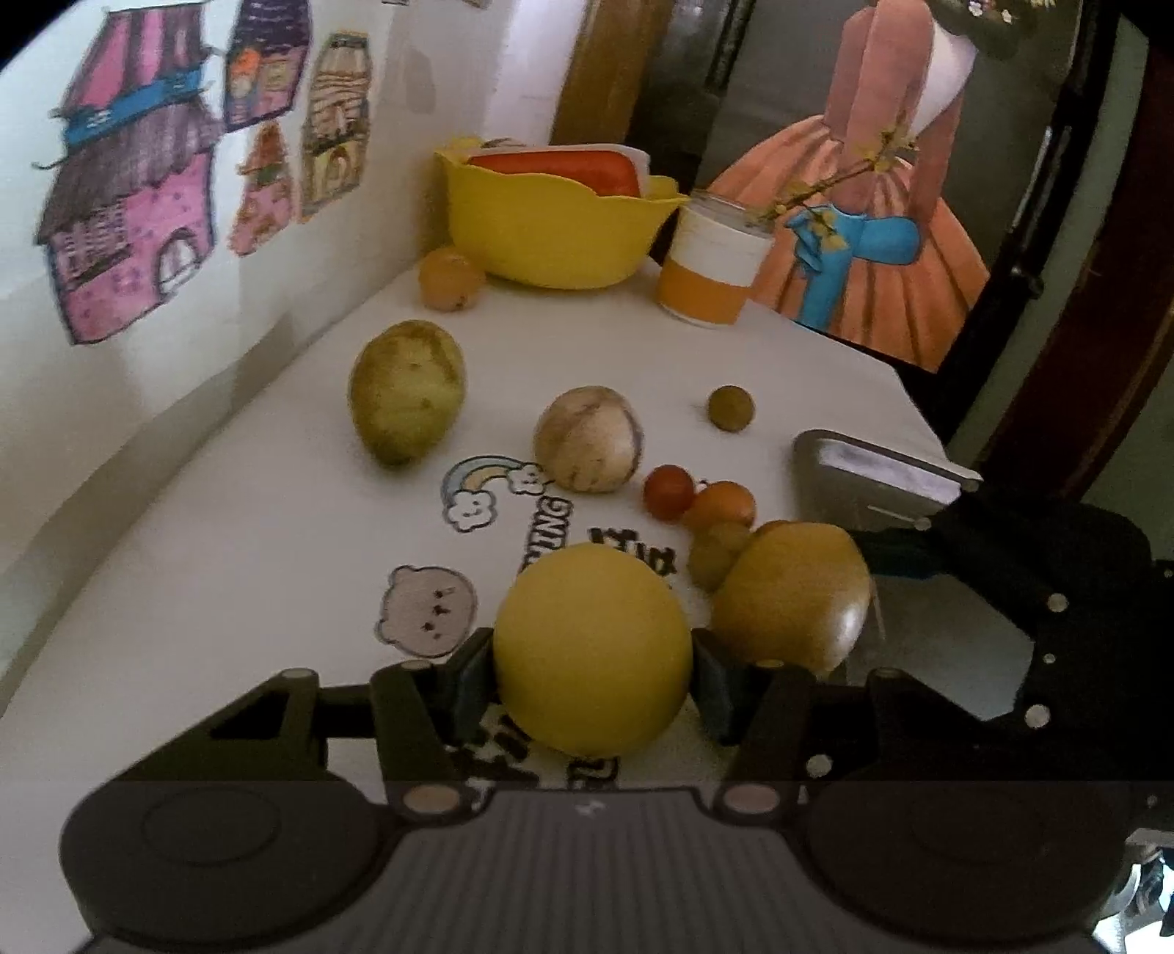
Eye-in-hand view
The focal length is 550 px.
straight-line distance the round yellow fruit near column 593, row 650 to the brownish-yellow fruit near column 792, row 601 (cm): 7
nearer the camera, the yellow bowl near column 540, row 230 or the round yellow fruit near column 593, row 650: round yellow fruit
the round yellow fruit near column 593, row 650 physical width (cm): 5
